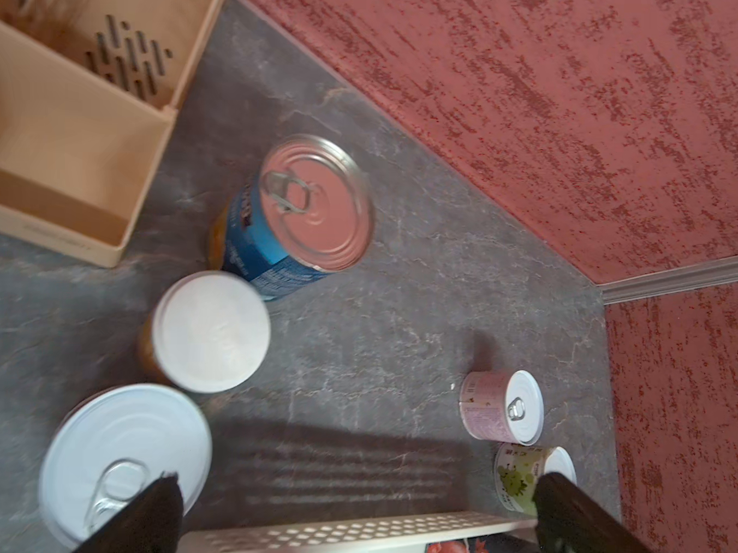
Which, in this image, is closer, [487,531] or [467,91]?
[487,531]

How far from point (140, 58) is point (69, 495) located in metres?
0.288

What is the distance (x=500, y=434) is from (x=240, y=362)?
0.311 meters

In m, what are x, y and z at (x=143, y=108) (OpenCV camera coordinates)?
(-0.120, -0.083, 0.193)

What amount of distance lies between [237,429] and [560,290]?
597 mm

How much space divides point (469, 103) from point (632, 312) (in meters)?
0.598

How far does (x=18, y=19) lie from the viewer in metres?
0.192

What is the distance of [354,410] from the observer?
346mm

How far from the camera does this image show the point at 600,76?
422 millimetres

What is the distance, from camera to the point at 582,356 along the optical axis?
66.7 centimetres

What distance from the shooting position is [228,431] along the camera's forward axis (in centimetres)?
27.2

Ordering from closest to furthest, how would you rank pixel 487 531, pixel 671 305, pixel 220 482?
pixel 220 482
pixel 487 531
pixel 671 305

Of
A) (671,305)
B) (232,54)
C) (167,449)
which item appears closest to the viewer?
(167,449)

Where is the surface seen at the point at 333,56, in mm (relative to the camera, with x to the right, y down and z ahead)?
(-43, -246, 444)

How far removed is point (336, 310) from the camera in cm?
35.8

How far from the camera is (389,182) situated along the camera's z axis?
0.446 metres

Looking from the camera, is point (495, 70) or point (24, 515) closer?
point (24, 515)

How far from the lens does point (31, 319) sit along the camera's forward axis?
216mm

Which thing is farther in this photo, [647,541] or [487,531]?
[647,541]

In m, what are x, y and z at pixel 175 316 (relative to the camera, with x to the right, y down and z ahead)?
(-0.107, 0.021, 0.199)

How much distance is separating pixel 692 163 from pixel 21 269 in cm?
72.2

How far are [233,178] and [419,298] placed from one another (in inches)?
9.30

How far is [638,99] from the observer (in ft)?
1.440
